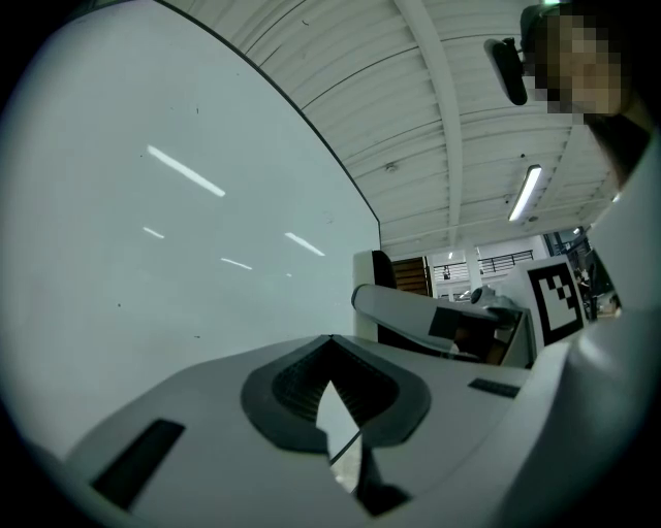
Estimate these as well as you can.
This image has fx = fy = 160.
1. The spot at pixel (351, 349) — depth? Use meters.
0.085m.
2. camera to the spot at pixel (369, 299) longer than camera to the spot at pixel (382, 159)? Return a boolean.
False
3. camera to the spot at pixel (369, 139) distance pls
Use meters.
1.353m.
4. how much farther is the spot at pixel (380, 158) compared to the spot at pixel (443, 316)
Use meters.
1.472m.
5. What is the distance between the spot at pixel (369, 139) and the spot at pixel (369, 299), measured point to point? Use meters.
1.845m.
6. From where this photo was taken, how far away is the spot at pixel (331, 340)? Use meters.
0.099m.
